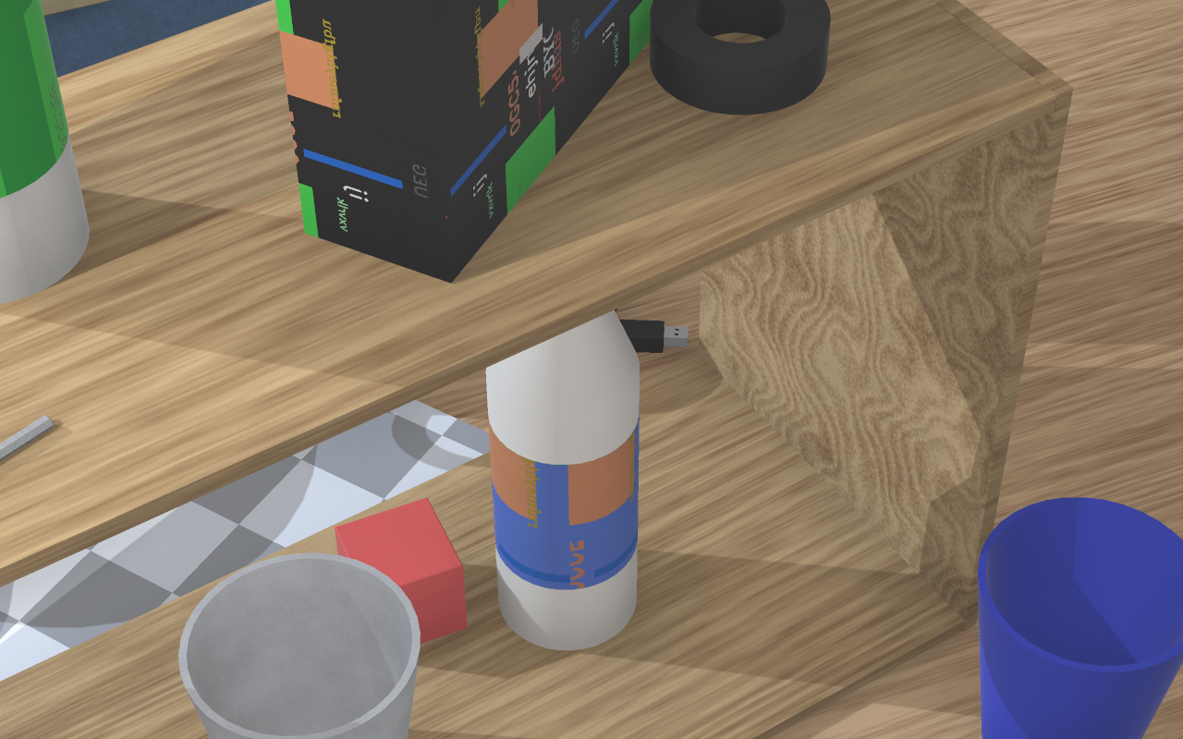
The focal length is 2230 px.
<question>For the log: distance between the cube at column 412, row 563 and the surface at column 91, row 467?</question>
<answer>around 0.300 meters</answer>
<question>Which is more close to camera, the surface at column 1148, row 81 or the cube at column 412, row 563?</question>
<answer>the cube at column 412, row 563</answer>
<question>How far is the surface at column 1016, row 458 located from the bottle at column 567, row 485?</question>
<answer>around 0.262 meters</answer>
